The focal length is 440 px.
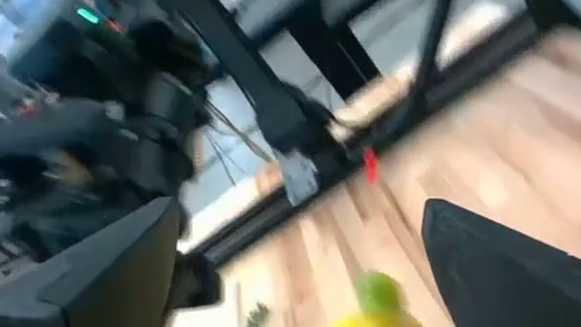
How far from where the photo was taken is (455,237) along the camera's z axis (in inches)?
3.72

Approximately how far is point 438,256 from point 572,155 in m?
0.455

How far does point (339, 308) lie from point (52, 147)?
15.97 inches

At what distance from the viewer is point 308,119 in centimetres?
61.5

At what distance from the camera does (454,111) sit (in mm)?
628

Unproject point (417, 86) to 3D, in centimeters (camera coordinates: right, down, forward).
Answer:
(18.1, -11.0, 64.2)

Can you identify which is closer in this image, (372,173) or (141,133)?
(141,133)

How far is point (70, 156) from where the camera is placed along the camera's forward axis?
8.34 inches

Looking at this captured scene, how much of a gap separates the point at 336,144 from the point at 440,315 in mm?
303

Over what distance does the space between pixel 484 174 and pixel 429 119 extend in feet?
0.467

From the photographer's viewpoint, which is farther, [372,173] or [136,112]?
[372,173]

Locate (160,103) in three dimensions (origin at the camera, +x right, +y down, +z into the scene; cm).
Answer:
(-8.8, -4.1, 29.1)

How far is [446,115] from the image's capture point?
2.079 feet

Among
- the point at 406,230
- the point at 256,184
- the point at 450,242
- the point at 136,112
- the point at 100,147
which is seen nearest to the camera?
the point at 450,242

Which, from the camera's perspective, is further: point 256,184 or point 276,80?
point 256,184

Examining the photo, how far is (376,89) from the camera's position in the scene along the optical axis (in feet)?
2.534

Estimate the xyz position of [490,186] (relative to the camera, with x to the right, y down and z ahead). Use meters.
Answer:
(0.223, 0.025, 0.513)

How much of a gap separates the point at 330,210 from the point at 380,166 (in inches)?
3.80

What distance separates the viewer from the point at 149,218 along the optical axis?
9.1cm

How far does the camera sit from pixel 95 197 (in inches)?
8.69

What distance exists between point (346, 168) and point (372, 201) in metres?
0.081

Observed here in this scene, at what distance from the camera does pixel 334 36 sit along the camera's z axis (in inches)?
40.69

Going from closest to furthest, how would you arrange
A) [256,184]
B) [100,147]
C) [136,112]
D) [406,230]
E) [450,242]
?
[450,242] < [100,147] < [136,112] < [406,230] < [256,184]
